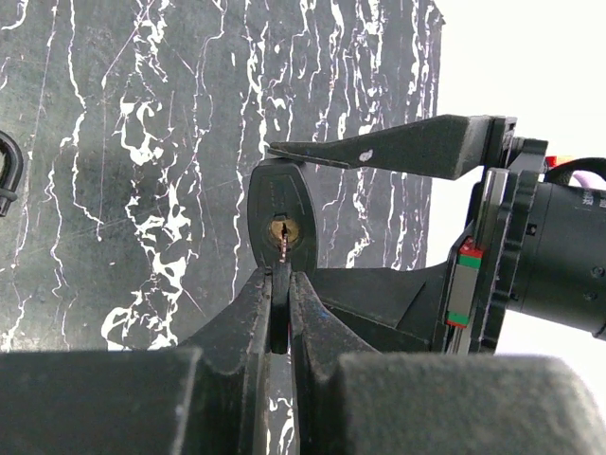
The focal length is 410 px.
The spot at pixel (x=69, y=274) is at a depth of 23 centimetres.
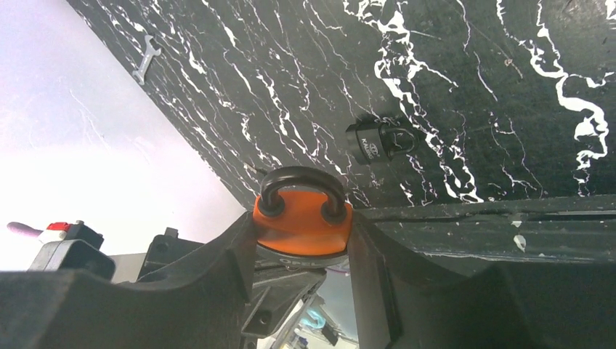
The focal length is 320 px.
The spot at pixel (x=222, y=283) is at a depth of 8 centimetres.
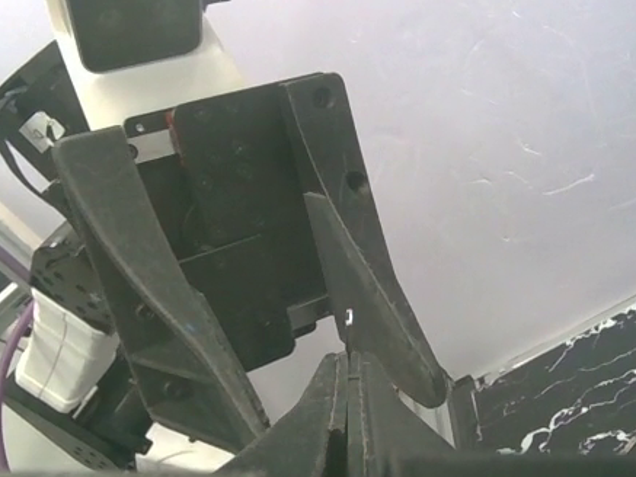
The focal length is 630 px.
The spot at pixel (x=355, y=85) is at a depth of 67 centimetres.
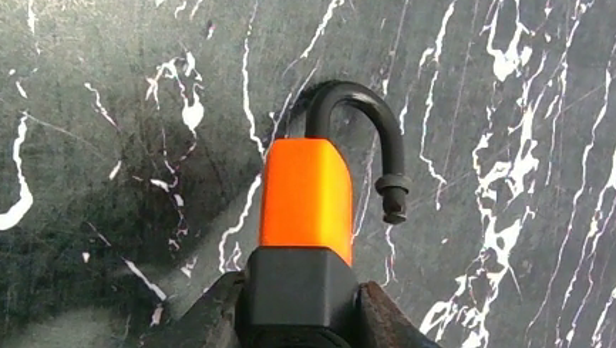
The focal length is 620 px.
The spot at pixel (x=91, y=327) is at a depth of 15 centimetres.
